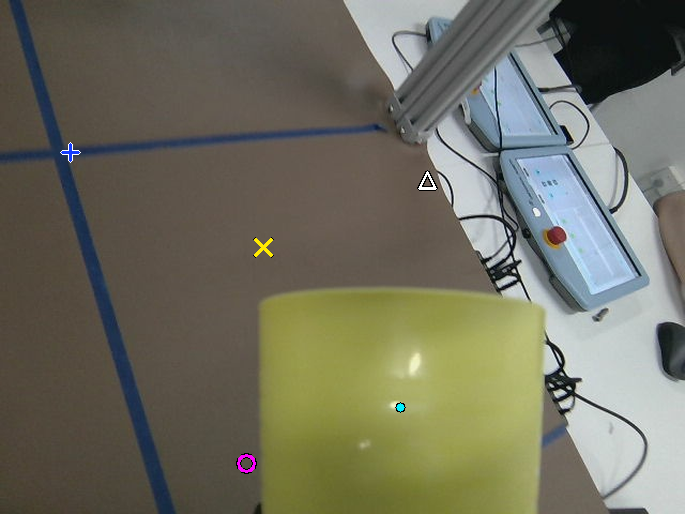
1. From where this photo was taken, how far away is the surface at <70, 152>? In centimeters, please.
41.1 cm
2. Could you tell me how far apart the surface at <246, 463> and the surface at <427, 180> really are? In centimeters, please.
38.1 cm
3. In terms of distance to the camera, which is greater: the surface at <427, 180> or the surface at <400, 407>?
The surface at <427, 180>
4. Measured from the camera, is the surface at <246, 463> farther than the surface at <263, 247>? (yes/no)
No
